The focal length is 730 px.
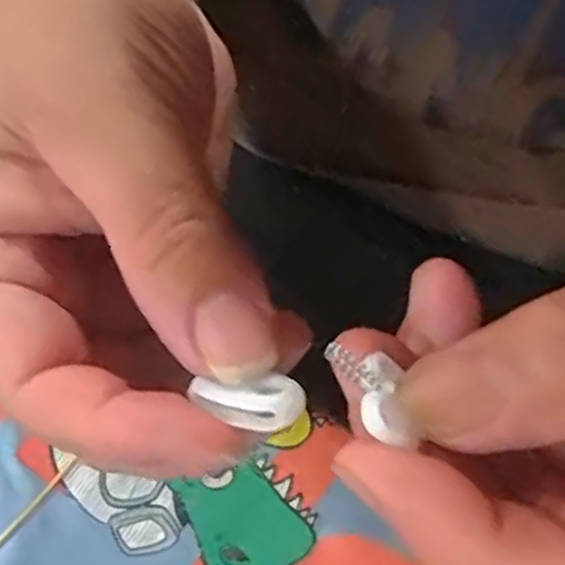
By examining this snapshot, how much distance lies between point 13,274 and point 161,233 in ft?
0.105

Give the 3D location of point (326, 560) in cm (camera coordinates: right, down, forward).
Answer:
(1.2, 7.8, 19.5)

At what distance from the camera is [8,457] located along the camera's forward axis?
0.663 feet

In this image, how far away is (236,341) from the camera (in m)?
0.130

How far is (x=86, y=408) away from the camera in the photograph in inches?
5.06

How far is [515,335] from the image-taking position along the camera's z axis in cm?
11.9

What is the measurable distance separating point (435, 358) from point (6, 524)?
5.36 inches

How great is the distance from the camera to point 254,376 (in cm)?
12.9

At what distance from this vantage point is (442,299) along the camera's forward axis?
14.1cm

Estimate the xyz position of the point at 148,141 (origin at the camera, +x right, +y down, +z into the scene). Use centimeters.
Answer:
(-2.4, -2.4, 13.5)

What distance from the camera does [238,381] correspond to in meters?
0.129

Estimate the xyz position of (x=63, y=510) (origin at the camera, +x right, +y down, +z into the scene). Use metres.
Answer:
(-0.062, 0.065, 0.197)

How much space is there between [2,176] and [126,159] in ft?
0.093

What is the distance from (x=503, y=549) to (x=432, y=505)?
12 mm

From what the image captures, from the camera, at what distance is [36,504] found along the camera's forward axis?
0.645 ft

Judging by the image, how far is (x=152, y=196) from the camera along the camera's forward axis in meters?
0.132
